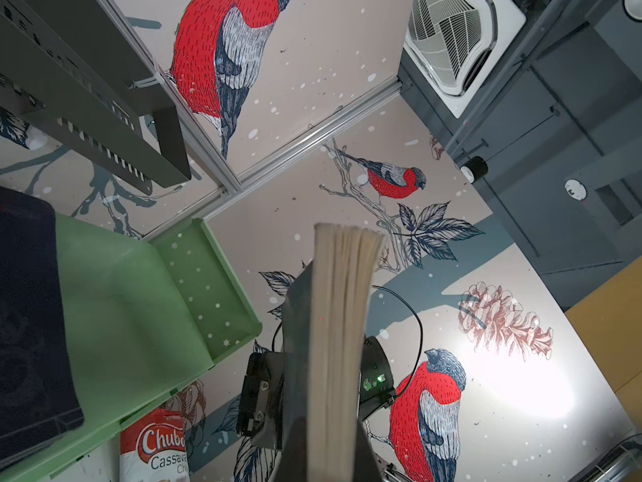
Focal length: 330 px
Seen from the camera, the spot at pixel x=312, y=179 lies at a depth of 894 mm.
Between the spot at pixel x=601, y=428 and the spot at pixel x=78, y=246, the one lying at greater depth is the spot at pixel x=601, y=428.
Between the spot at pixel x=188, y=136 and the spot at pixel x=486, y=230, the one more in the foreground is the spot at pixel x=188, y=136.
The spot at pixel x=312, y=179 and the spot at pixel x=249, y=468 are 677 mm apart.
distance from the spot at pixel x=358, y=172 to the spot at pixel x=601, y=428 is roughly 819 mm
